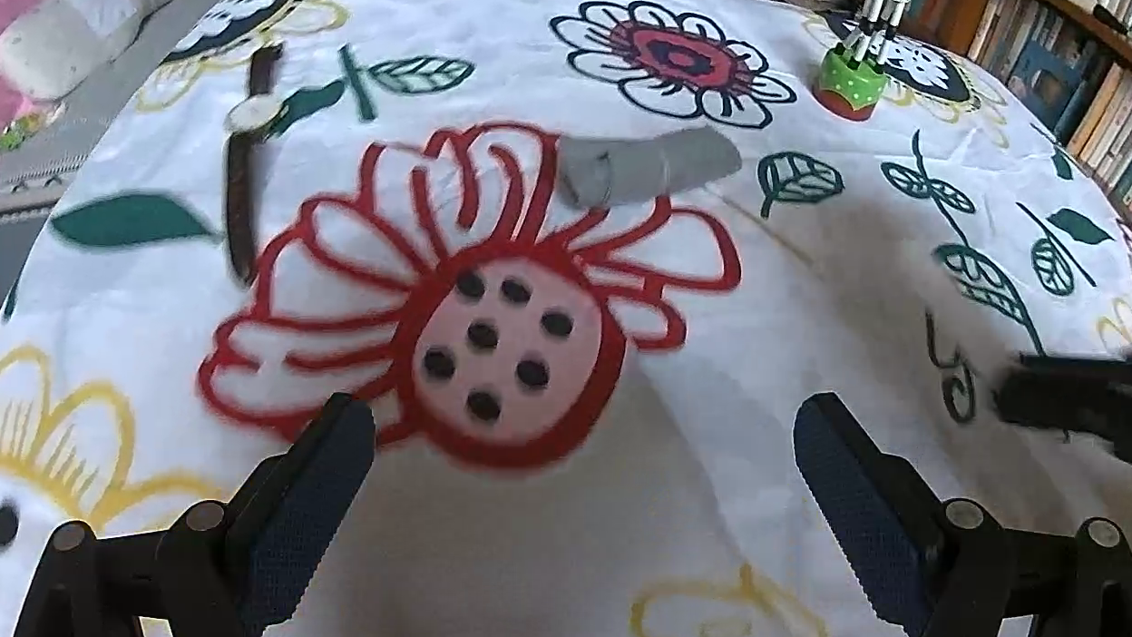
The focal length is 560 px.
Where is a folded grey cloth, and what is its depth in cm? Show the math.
Position in the image: (646, 167)
Edges: (648, 137), (651, 200)
Apparent size = √((651 - 648)² + (200 - 137)²) = 63 px
Physical size ≈ 2.6 cm
Depth = focal length × physical size / apparent size = 560 × 2.6 / 63 = 23.1 cm
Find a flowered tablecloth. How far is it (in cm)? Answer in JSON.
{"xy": [494, 555], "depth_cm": 13.2}
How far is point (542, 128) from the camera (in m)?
0.261
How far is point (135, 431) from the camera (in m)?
0.129
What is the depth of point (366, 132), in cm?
24.3
